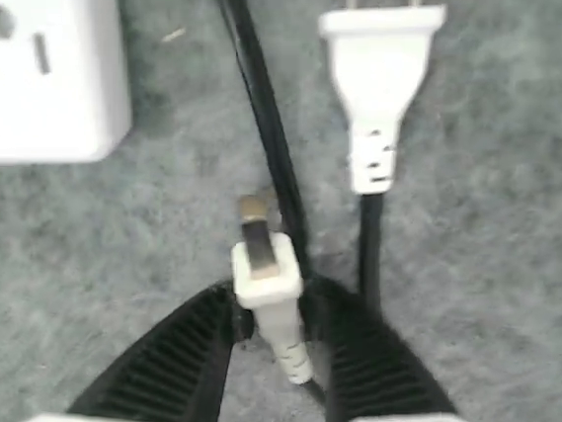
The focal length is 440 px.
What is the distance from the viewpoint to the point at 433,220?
11.0cm

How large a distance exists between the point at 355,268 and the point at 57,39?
8.1cm

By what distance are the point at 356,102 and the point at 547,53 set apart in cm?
4.5

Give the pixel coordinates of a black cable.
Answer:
(265, 106)

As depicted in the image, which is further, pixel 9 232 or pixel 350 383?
pixel 9 232

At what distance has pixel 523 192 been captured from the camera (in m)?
0.11

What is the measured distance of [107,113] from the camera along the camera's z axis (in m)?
0.08

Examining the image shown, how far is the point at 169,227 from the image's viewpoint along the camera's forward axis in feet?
0.36

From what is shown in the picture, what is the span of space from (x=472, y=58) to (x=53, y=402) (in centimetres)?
14.2

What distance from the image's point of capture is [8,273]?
11.4 centimetres

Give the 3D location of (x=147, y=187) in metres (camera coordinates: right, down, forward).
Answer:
(-0.031, -0.006, 0.106)

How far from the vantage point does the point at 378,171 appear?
10.1 cm

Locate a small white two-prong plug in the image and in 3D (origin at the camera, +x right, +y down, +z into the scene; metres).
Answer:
[265,273], at (-0.004, 0.014, 0.102)

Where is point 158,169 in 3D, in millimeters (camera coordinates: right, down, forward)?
(-29, -10, 105)

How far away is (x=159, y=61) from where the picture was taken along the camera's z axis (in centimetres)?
9.6

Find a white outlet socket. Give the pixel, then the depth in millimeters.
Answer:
[42,66], 77 millimeters

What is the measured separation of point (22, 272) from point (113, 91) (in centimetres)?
5.8

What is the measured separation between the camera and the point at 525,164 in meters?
0.10

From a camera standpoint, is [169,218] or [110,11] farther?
[169,218]
